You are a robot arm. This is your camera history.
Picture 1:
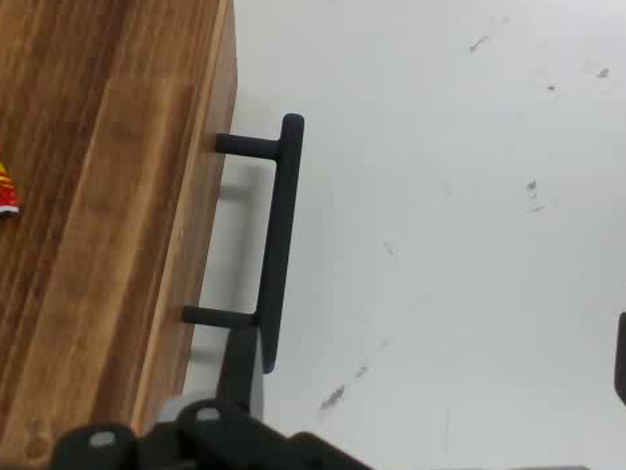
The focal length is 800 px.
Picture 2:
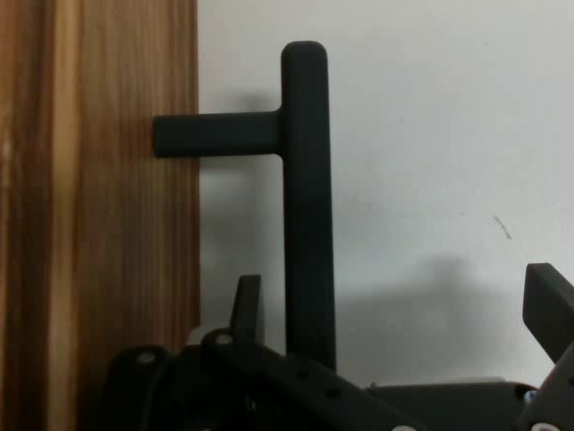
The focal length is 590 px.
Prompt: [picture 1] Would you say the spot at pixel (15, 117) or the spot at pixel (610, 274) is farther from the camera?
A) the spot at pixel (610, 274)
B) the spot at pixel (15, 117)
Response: A)

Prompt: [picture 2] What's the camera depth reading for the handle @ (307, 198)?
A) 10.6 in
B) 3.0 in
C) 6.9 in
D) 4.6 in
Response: C)

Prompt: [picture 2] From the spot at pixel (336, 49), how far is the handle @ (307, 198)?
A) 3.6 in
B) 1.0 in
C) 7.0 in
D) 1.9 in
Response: A)

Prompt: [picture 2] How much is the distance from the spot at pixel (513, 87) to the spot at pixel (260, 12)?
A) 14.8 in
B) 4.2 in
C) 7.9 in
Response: B)

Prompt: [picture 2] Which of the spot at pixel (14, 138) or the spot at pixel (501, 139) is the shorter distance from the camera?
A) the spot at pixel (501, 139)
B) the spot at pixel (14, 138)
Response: B)

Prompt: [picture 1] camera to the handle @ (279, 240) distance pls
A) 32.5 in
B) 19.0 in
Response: B)

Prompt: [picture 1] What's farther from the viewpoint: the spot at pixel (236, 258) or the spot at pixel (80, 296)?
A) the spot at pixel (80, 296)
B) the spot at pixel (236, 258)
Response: B)

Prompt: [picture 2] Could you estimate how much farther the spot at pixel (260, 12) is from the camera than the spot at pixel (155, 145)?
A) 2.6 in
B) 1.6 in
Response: A)

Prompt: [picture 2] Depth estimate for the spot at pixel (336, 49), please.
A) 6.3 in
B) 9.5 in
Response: B)

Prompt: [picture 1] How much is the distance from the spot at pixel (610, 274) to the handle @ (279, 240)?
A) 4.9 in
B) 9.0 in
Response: B)

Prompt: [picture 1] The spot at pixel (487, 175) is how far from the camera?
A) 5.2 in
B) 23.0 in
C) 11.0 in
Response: B)

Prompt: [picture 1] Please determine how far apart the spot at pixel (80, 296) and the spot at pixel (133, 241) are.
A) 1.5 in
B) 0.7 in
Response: A)

